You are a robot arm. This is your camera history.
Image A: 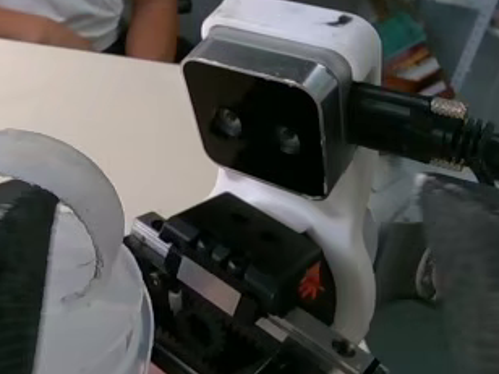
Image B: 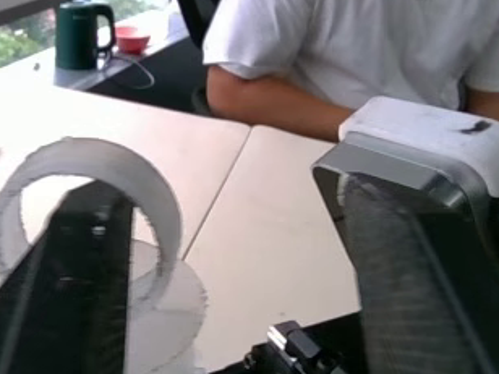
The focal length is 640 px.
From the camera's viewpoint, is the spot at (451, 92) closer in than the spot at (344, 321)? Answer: no
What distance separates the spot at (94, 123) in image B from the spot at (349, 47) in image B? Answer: about 44.8 centimeters
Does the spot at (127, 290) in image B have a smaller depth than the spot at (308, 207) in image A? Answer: yes
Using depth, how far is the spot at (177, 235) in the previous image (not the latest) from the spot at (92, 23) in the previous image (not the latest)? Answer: about 91.7 centimeters
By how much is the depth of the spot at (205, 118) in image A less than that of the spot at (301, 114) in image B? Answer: 77.3 centimeters
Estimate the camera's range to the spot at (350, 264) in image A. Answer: about 18.5 centimeters
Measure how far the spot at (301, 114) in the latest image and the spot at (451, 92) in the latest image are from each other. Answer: about 26.6 centimeters
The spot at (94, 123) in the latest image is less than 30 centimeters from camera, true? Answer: no
